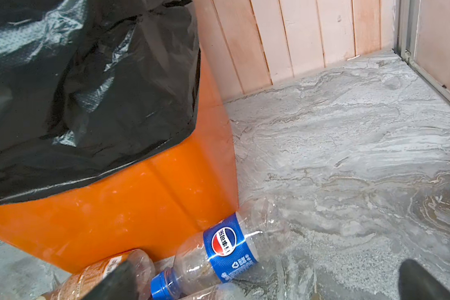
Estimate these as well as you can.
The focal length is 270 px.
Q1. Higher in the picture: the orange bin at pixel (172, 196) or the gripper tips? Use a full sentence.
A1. The orange bin at pixel (172, 196) is higher in the picture.

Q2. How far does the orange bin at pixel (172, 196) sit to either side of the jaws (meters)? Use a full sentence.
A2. The lateral offset of the orange bin at pixel (172, 196) from the gripper fingertips is 0.093 m left.

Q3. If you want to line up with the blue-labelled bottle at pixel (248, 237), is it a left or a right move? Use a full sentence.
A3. In this image, the blue-labelled bottle at pixel (248, 237) sits on the gripper's left.

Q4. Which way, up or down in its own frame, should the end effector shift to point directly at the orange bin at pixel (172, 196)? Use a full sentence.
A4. In gripper coordinates, pointing straight at the orange bin at pixel (172, 196) requires the gripper to move down.

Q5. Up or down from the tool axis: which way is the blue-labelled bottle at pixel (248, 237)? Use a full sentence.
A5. In the gripper's frame, pointing straight at the blue-labelled bottle at pixel (248, 237) requires the gripper to move down.

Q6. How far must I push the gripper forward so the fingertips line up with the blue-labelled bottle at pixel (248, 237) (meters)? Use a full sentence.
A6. Projected onto the approach axis, the distance from the fingertips to the blue-labelled bottle at pixel (248, 237) comes to 0.143 m.

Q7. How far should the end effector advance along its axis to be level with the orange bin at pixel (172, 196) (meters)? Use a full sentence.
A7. Counting only the direction the gripper points, the orange bin at pixel (172, 196) is ahead of the jaw tips by 0.157 m.

